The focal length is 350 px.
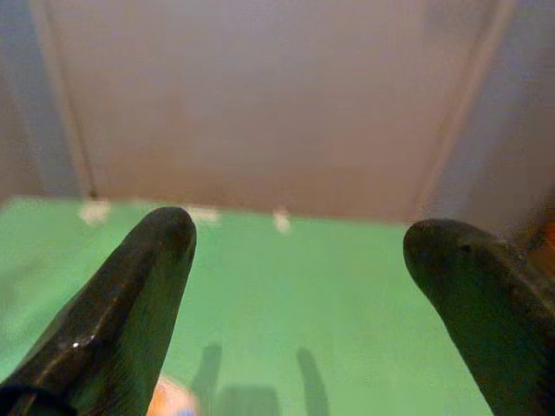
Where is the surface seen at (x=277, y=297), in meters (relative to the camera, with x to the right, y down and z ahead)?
(0.001, 0.096, 0.373)

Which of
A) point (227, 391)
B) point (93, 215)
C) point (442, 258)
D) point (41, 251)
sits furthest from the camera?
point (93, 215)

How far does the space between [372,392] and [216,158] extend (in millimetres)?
670

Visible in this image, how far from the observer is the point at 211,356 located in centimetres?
30.5

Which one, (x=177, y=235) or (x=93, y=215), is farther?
(x=93, y=215)

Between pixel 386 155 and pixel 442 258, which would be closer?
pixel 442 258

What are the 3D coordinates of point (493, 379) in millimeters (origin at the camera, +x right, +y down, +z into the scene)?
(45, 35, 73)

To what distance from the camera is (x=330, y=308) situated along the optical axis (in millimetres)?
372

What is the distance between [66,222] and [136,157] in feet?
1.530

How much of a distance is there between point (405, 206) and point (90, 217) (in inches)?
30.08

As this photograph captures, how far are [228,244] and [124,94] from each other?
0.551 metres

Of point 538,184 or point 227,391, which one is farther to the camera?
point 538,184

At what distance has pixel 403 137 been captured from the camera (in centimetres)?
84.2

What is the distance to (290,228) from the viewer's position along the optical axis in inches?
18.93

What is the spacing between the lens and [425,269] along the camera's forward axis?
9.4 centimetres

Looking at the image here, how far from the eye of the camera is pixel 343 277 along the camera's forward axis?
0.413 meters

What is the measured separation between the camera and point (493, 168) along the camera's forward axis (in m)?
0.880

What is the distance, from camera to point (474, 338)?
0.253 ft

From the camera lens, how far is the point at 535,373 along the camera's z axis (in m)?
0.062

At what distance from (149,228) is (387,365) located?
303 millimetres

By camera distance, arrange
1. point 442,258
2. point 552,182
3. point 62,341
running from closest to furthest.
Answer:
point 62,341 → point 442,258 → point 552,182

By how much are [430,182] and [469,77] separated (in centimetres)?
25.9

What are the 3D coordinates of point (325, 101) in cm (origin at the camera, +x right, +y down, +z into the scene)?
(11.3, -23.8, 79.9)
